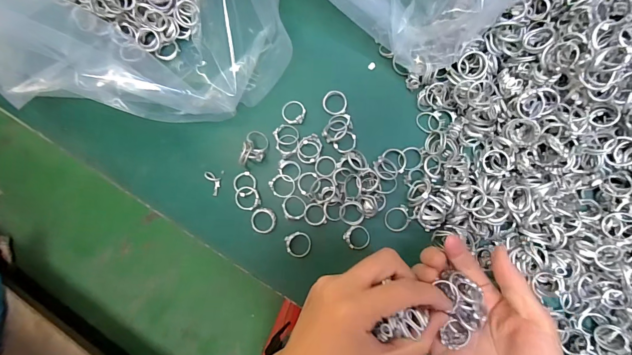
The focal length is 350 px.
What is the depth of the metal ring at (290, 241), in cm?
30.3
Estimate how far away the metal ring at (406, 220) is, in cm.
29.8
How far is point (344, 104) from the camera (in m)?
0.312
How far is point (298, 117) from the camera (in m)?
0.315
